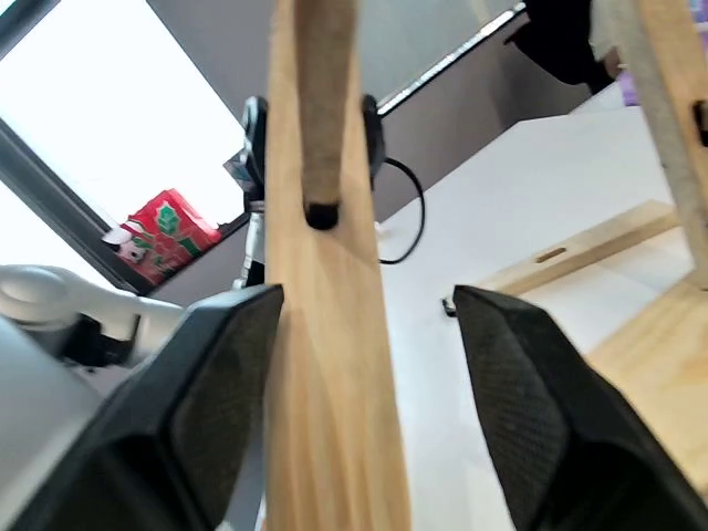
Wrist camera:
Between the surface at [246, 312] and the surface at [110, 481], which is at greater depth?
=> The surface at [246, 312].
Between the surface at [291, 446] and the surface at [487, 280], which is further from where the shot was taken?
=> The surface at [487, 280].
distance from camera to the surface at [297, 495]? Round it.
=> 9 centimeters.
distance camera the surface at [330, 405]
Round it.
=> 10 centimeters.
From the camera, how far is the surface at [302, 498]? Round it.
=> 9 centimeters.
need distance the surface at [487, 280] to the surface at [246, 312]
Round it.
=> 43 centimeters.
